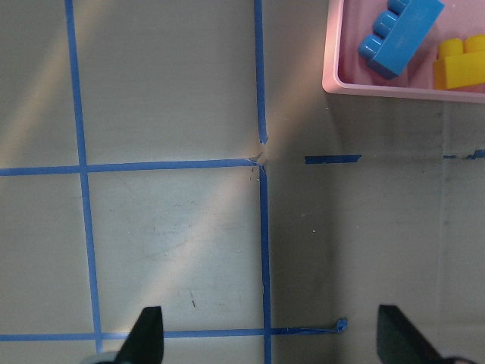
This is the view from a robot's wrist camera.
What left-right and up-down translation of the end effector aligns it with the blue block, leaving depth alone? I'd say 17.2 cm to the right and 21.2 cm up.
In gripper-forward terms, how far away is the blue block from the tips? 27.3 cm more.
